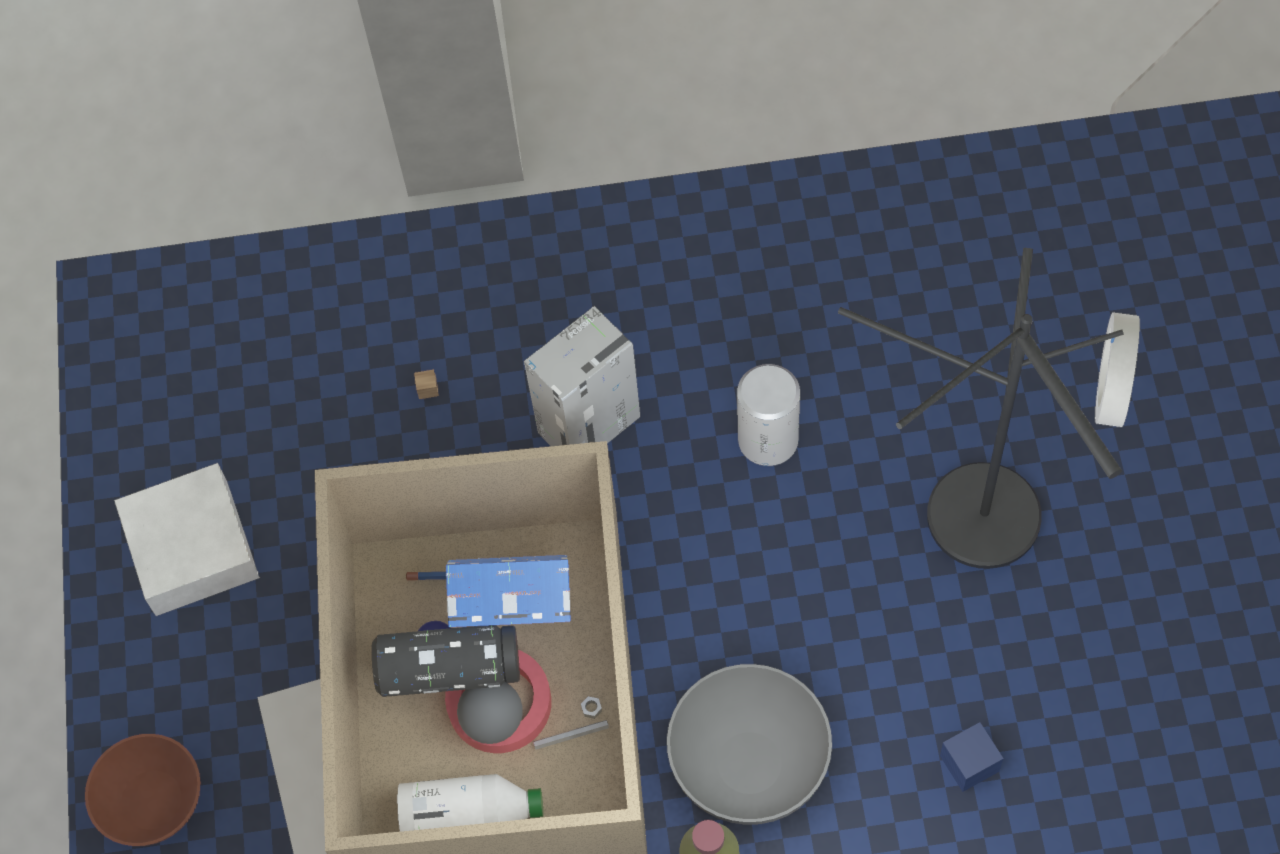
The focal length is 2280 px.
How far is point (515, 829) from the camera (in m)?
2.155
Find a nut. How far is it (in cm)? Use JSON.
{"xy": [588, 702], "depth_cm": 237.7}
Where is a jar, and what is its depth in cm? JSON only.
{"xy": [445, 660], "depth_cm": 226.6}
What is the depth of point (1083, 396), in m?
2.517
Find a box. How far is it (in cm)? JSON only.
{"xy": [584, 383], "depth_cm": 236.3}
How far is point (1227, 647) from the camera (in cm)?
238.1
